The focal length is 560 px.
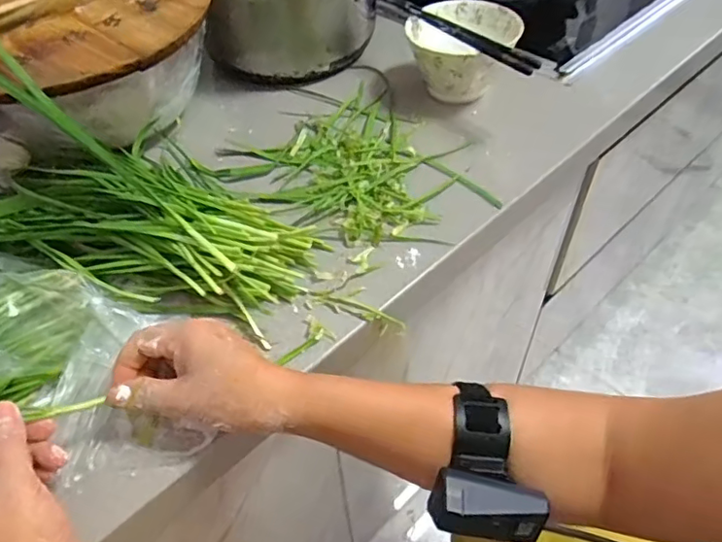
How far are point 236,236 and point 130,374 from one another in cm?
13.5

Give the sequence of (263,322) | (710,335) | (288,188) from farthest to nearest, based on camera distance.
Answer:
(710,335) > (288,188) > (263,322)

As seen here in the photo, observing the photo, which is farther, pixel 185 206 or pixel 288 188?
pixel 288 188

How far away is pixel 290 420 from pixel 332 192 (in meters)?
0.255

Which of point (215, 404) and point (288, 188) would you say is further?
point (288, 188)

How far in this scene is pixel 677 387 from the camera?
122.9 centimetres

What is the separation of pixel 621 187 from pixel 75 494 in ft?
5.303

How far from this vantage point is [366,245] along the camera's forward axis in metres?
0.516

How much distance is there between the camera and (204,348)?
37.1 centimetres

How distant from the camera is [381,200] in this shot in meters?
0.544

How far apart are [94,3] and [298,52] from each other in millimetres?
226

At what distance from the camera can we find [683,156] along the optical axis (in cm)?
163.9

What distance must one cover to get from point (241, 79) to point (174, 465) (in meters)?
0.485

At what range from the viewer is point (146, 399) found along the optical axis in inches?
14.48

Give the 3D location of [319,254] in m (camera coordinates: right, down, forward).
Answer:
(-0.038, -0.015, 0.504)

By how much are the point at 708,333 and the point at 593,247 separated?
38.4cm

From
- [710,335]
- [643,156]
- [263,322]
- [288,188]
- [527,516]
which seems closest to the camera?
[527,516]

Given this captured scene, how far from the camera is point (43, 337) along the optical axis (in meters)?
0.412

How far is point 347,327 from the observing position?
1.507 ft

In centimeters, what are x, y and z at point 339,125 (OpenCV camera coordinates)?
(-2.5, -16.5, 63.0)

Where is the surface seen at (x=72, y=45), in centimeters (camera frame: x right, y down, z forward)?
(-27.1, -21.2, 50.4)

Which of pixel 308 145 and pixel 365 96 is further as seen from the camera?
pixel 365 96

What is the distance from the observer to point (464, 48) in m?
0.586
